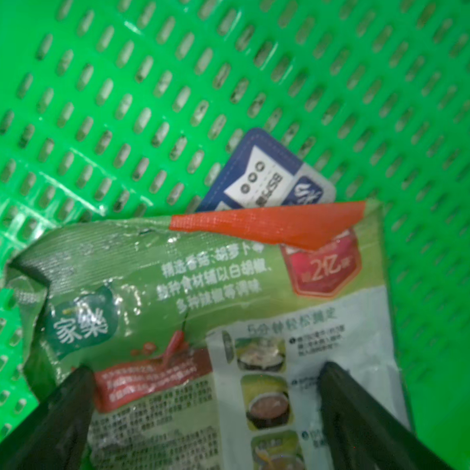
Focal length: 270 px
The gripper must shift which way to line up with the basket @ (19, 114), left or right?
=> left
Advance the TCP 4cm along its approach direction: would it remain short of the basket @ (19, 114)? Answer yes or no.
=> no
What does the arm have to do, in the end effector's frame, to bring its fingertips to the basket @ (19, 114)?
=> left: 0.056m, up: 0.080m, forward: 0.022m
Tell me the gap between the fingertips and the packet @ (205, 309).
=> roughly 0.030m
